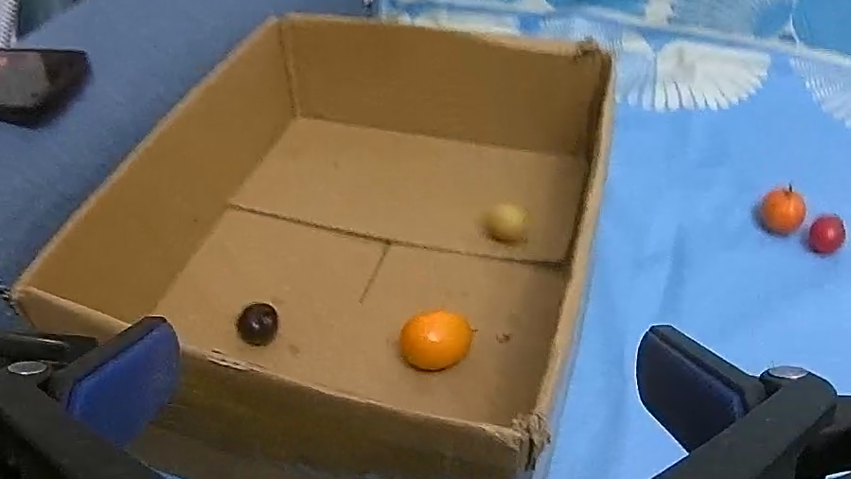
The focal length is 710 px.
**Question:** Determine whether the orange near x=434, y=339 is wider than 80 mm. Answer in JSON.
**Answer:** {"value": false}

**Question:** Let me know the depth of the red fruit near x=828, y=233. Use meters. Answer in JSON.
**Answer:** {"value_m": 0.474}

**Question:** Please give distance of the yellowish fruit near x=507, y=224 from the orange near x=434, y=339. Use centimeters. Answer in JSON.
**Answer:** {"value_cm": 13.0}

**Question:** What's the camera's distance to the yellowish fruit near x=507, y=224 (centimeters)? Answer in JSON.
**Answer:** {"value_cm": 49.5}

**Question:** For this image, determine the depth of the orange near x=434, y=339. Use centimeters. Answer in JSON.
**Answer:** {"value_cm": 39.2}

